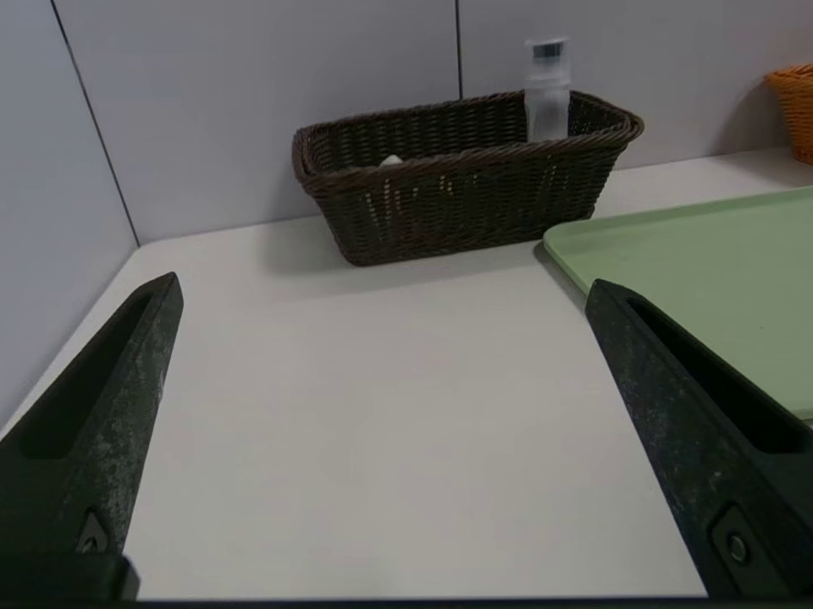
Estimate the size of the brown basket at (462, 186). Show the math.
True size ≈ 25.7 cm
Edge pixels: (315, 198), (622, 150)
Size in pixels = √((622 - 315)² + (198 - 150)²) = 311 px
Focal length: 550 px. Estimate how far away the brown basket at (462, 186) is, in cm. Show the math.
Depth = focal length · true size / size in pixels = 550 · 25.7 / 311 = 45.5 cm
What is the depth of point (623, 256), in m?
0.45
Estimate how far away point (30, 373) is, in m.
0.43
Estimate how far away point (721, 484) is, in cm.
7.9
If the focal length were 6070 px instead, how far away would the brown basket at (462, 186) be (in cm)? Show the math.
Depth = focal length · true size / size in pixels = 6070 · 25.7 / 311 = 501.6 cm
